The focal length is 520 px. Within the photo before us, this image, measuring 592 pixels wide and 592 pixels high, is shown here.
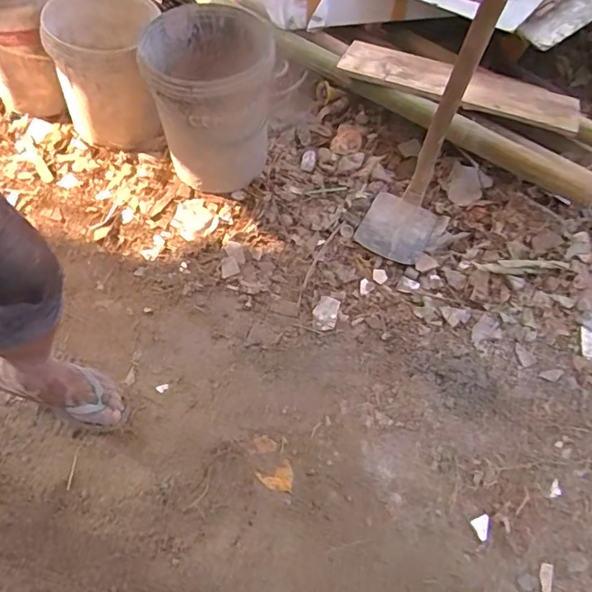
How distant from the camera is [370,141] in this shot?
1514 mm

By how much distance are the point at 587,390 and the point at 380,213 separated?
0.630m

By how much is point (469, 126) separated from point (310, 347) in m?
0.721

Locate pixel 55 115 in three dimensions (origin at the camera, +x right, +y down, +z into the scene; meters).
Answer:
(-0.694, -0.523, 1.452)

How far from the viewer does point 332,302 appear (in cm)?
123.9

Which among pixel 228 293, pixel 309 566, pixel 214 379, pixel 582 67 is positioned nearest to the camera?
pixel 309 566

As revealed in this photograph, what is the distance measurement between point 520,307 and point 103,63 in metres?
1.154

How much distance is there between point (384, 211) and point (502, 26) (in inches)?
23.62

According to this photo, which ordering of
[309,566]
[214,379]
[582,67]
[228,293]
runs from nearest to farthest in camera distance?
[309,566] → [214,379] → [228,293] → [582,67]

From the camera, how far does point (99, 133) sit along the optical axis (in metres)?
1.323

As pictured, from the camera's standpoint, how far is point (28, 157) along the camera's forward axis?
1.402 meters

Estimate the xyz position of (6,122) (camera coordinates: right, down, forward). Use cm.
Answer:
(-84.7, -50.9, 146.8)

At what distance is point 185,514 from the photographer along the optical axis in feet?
3.129

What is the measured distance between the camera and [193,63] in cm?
127.6

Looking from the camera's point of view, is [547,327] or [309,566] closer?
[309,566]

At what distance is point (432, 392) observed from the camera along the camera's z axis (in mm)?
1133

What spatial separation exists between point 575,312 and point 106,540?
111.9 centimetres

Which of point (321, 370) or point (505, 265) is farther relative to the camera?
point (505, 265)

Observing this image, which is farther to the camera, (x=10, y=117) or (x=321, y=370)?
(x=10, y=117)

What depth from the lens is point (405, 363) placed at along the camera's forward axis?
46.18 inches

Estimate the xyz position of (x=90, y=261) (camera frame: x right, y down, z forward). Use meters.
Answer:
(-0.501, -0.085, 1.254)

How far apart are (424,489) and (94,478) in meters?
0.621

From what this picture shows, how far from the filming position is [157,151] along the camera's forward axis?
145.5cm
